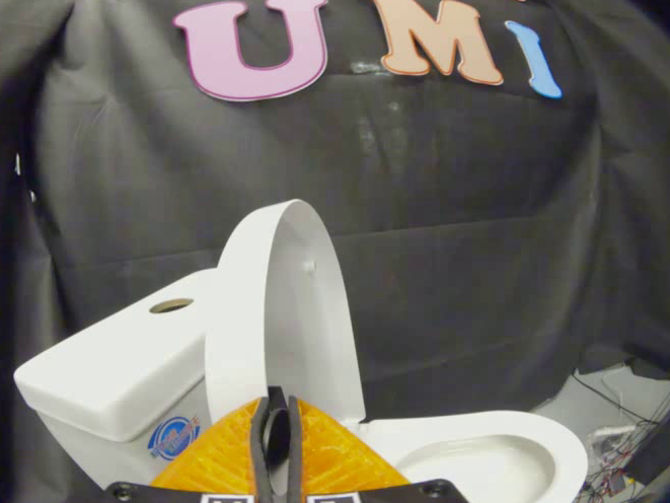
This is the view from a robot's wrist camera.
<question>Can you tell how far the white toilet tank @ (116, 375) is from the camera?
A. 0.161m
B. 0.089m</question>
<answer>A. 0.161m</answer>
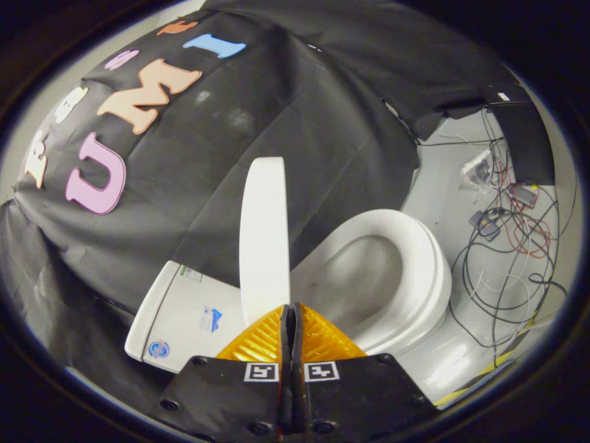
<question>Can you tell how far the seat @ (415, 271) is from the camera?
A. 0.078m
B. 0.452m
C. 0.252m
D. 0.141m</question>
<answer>C. 0.252m</answer>
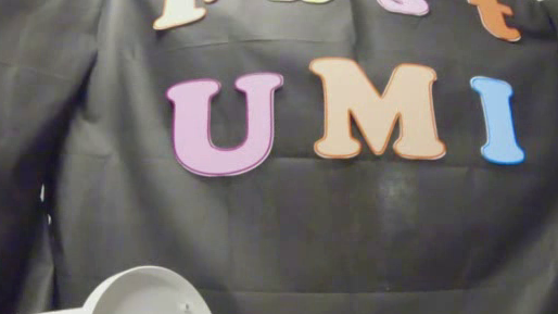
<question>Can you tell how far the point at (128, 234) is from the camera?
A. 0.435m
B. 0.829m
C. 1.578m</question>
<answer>B. 0.829m</answer>
